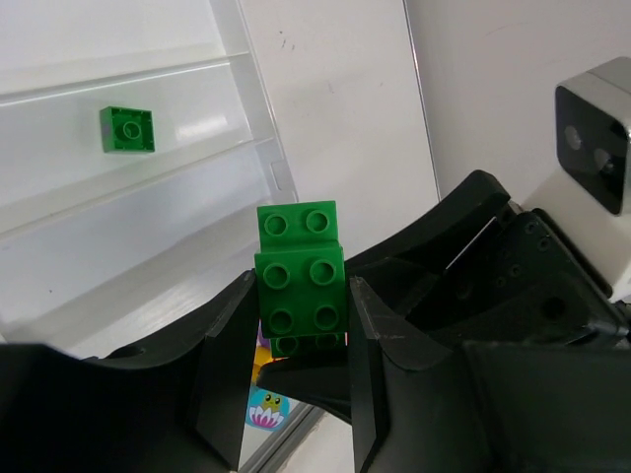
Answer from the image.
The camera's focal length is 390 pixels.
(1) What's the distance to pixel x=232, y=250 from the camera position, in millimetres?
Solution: About 393 millimetres.
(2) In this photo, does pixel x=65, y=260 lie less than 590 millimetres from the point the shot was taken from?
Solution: Yes.
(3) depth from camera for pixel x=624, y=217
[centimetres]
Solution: About 13.8 centimetres.
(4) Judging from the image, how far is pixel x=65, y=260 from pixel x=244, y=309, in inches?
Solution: About 9.2 inches.
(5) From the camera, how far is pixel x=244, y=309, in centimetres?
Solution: About 11.6 centimetres.
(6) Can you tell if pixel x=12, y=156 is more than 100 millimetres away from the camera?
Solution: Yes.
